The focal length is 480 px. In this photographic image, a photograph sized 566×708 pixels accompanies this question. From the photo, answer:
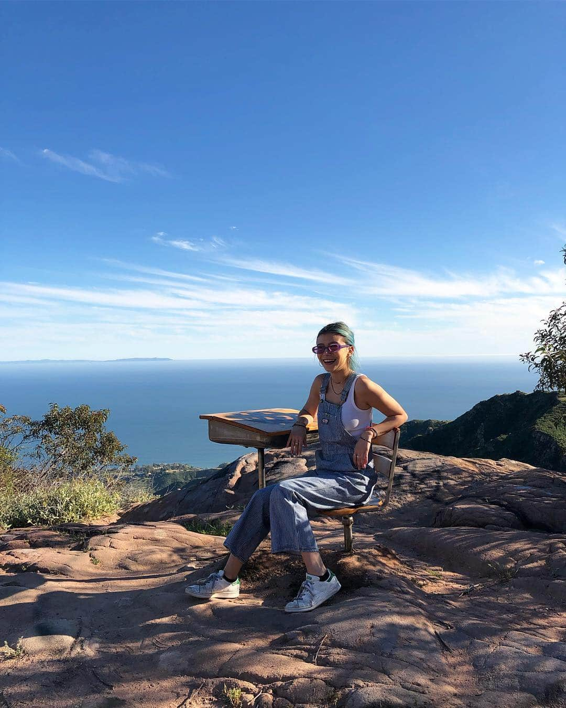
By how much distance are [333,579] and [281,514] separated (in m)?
0.62

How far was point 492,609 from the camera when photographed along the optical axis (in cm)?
381

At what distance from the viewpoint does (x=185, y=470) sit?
48.8 m

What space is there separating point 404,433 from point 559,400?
12.2 metres

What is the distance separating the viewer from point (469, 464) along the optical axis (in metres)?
9.47

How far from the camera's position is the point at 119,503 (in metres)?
9.95

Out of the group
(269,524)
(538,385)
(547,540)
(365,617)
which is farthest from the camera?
(538,385)

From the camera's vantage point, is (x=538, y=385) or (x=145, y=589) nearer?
(x=145, y=589)

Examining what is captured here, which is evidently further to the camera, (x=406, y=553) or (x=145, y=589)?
(x=406, y=553)

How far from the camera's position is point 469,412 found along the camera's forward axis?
22.8 metres

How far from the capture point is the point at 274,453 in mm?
11047

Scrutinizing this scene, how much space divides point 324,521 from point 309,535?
152 inches

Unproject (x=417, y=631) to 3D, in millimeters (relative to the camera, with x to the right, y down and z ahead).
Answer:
(840, 1723, 3012)

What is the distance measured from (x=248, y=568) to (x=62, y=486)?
5.09 m

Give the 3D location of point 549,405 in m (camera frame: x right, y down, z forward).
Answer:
(10.68, 2.05, 19.41)

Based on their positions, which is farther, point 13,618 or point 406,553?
point 406,553

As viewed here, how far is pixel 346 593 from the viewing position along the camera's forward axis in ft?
11.8

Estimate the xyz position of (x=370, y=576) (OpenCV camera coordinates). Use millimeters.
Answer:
(685, 1743, 3801)

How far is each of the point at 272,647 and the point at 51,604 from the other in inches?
77.7

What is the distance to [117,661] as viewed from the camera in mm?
3010

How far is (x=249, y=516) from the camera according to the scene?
3588 mm

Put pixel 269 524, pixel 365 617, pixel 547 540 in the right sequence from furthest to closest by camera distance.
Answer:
pixel 547 540
pixel 269 524
pixel 365 617

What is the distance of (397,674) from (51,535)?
4.66 metres
